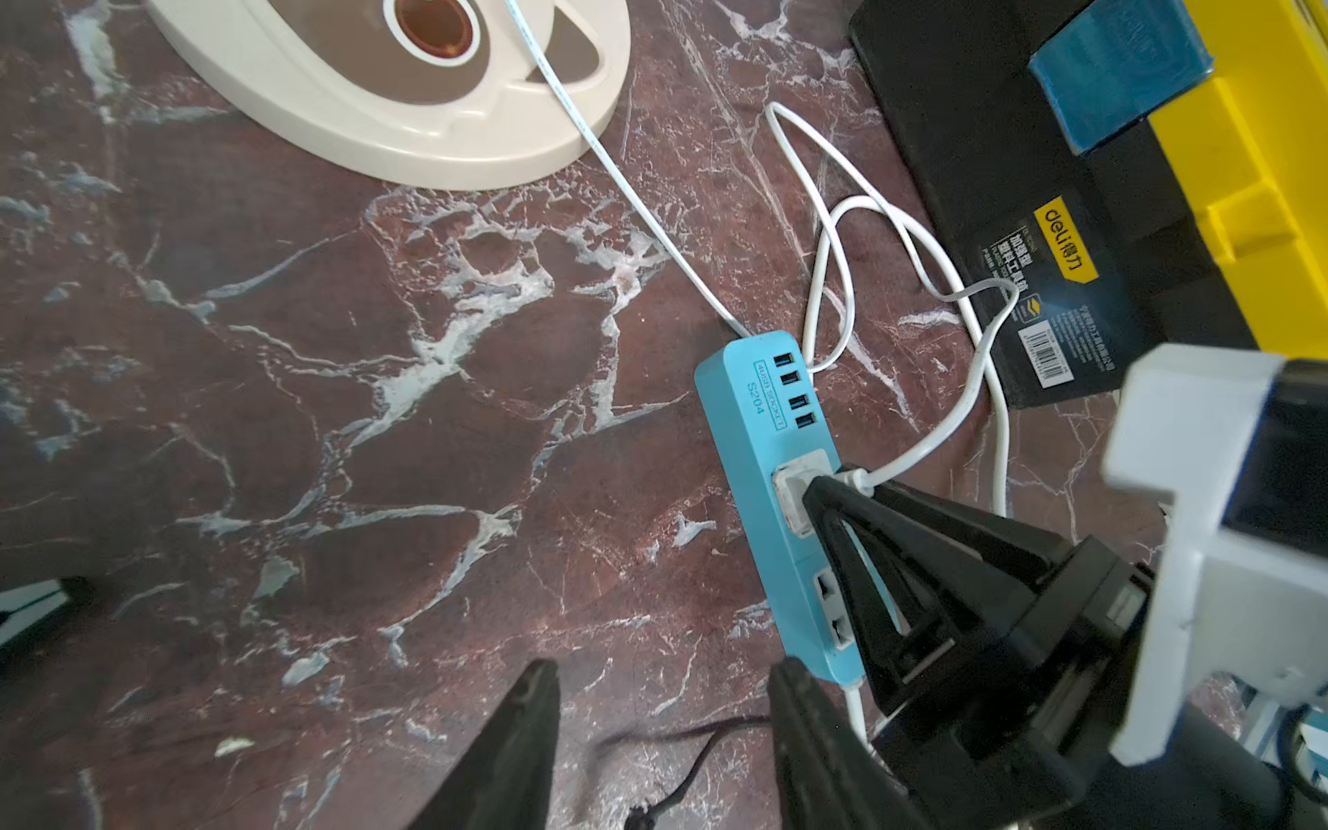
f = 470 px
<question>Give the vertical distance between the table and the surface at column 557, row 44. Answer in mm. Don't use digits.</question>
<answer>twenty-three millimetres</answer>
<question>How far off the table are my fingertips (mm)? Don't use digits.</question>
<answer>one hundred fifteen millimetres</answer>
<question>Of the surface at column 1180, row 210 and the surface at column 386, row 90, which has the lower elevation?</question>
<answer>the surface at column 386, row 90</answer>
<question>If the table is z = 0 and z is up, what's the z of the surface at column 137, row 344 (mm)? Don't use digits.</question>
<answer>zero millimetres</answer>
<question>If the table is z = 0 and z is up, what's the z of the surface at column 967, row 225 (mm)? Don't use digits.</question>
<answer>twenty-seven millimetres</answer>
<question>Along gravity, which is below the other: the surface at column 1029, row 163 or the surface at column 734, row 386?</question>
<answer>the surface at column 734, row 386</answer>
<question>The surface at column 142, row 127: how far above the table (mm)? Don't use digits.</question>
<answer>zero millimetres</answer>
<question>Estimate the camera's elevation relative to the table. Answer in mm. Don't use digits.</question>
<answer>two hundred twelve millimetres</answer>
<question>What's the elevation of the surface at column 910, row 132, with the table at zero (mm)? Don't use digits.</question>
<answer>seventeen millimetres</answer>
